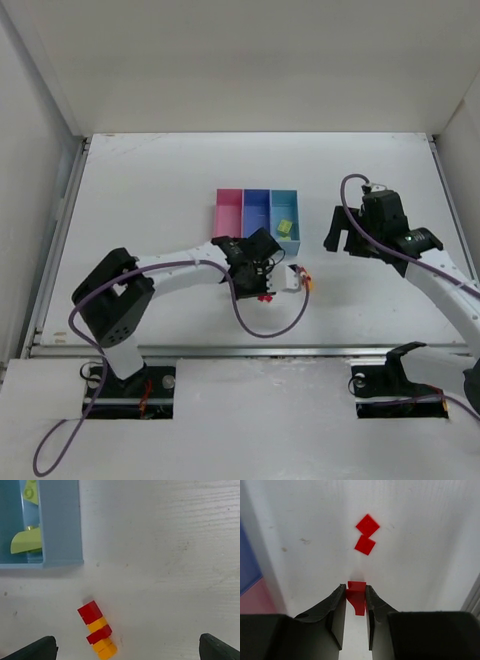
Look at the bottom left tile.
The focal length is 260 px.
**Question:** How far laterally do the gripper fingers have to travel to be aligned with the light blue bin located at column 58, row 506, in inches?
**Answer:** Roughly 2.5 inches left for the light blue bin located at column 58, row 506.

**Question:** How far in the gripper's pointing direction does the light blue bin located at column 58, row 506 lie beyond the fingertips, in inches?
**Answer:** The light blue bin located at column 58, row 506: 5.3 inches.

